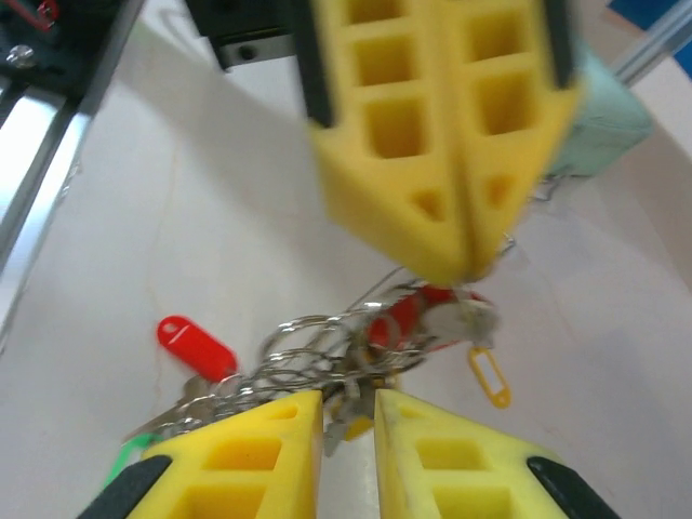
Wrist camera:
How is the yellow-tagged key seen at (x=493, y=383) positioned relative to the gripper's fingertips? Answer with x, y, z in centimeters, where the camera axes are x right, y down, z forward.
11.0, 5.8, 22.1
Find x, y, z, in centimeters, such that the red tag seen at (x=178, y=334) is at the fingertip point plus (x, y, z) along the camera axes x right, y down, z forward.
-8.9, 0.6, 13.2
